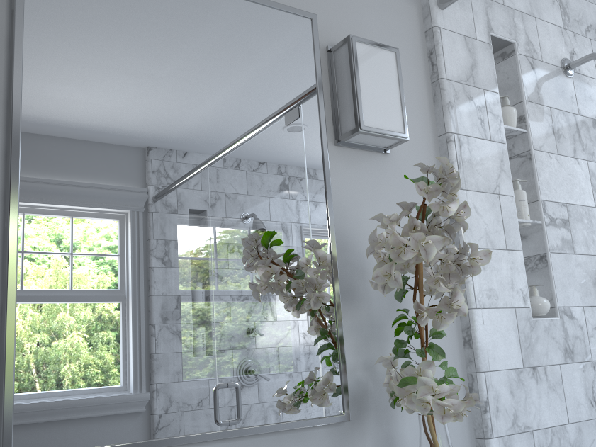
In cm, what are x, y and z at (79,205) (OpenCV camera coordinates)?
(-40, -3, 114)

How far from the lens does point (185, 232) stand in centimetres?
124

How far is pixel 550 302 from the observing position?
4480 millimetres

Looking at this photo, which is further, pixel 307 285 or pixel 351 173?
pixel 351 173

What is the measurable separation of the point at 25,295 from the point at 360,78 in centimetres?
90

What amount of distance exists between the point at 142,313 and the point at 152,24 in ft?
1.96

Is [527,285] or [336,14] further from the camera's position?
[527,285]

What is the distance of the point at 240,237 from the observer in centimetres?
131

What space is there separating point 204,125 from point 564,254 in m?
3.95

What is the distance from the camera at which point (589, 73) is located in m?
5.25

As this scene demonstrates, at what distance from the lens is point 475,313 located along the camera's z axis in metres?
1.63

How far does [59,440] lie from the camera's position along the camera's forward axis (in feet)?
3.40

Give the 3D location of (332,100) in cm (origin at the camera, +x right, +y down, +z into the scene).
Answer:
(8, -31, 157)

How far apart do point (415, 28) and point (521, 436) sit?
3.15 metres

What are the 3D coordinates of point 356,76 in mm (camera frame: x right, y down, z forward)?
(140, -354, 1511)

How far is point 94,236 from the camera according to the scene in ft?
3.75

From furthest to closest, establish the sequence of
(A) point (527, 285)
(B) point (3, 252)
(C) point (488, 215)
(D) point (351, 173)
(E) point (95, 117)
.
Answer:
(C) point (488, 215), (A) point (527, 285), (D) point (351, 173), (E) point (95, 117), (B) point (3, 252)

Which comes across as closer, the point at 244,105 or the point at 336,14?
the point at 244,105

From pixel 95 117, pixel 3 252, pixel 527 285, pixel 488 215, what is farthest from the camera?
pixel 488 215

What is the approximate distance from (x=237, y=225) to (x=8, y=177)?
0.45 m

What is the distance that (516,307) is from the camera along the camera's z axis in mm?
4535

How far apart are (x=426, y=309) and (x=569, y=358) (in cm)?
339

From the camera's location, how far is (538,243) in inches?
187
